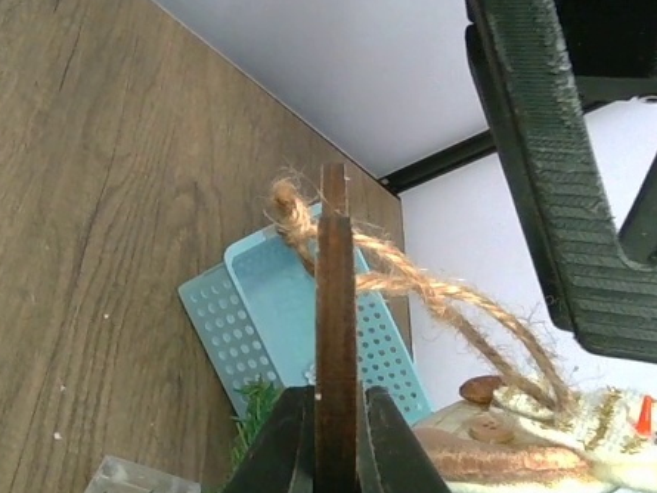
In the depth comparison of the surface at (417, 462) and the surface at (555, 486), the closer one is the surface at (417, 462).
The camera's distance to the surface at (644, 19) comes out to 12.0 cm.
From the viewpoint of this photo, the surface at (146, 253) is 53.5 cm away.
